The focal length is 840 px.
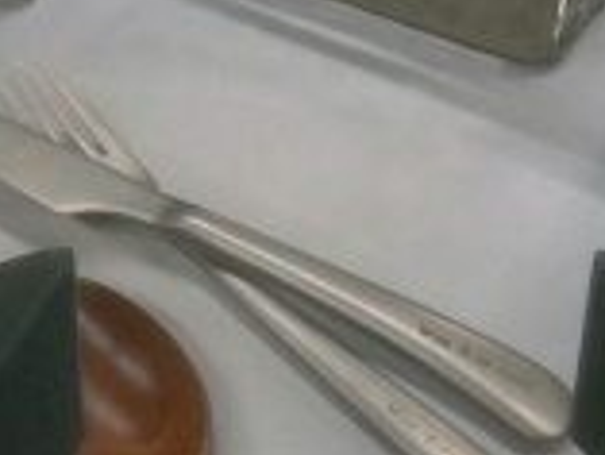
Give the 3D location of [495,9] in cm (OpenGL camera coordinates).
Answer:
(5.6, 6.4, -25.3)

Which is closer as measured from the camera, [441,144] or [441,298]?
[441,298]

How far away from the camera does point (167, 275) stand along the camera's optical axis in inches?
8.94

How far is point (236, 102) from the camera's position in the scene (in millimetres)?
269

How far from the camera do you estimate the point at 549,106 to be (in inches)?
9.98

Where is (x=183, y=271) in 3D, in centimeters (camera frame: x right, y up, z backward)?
(-3.3, -1.2, -22.7)

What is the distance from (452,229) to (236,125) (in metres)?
0.08

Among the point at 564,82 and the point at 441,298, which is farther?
the point at 564,82

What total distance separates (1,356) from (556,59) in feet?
0.74

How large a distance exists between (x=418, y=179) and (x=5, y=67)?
154 mm

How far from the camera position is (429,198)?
235mm

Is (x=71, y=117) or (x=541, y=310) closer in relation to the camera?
(x=541, y=310)

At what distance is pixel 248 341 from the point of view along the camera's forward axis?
0.694ft

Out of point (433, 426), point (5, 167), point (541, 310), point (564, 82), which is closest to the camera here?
point (433, 426)

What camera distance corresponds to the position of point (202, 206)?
22.7 centimetres

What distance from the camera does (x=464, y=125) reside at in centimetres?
25.2

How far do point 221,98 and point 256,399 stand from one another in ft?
0.36

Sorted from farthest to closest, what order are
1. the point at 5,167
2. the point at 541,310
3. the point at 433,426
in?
the point at 5,167 → the point at 541,310 → the point at 433,426

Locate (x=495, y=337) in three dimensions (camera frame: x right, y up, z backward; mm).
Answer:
(46, -27, -206)

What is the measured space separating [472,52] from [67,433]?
21.2cm

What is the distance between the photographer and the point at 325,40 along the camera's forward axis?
0.931 ft

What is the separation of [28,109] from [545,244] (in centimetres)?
17.0

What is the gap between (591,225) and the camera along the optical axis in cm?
22.4
